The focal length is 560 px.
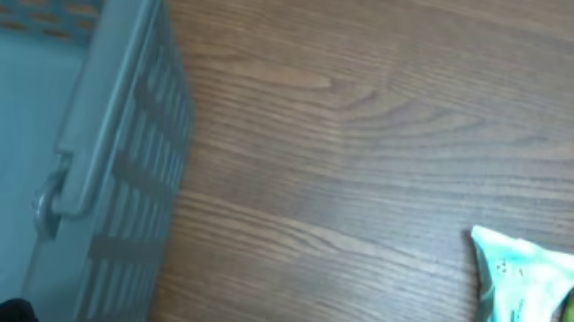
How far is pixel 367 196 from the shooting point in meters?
0.451

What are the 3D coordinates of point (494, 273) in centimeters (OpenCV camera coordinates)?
(15.6, 8.4, 41.2)

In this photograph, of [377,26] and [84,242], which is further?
[377,26]

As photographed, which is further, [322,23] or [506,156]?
[322,23]

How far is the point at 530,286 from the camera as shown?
405 mm

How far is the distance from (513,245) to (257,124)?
0.741 ft

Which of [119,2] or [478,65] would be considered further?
[478,65]

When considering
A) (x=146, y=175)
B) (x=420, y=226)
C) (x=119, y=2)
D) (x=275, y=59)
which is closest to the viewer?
(x=119, y=2)

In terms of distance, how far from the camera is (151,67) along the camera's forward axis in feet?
0.905

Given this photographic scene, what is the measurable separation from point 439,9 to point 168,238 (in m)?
0.302

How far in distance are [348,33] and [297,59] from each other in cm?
5.1

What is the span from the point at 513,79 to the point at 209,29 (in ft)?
0.874

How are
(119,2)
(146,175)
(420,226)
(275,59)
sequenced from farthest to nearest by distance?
(275,59)
(420,226)
(146,175)
(119,2)

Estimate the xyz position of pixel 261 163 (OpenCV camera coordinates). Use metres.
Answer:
(-0.020, 0.002, 0.461)

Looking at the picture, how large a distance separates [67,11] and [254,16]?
6.04 inches

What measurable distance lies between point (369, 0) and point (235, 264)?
254 mm

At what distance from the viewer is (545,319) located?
1.305ft

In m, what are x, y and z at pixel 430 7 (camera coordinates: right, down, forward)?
(0.128, -0.136, 0.482)

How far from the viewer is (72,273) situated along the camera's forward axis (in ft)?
0.612

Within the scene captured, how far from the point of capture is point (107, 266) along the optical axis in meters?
0.269

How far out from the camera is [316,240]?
0.446m

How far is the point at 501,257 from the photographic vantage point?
0.417 meters

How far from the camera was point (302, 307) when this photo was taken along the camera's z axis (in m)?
0.436
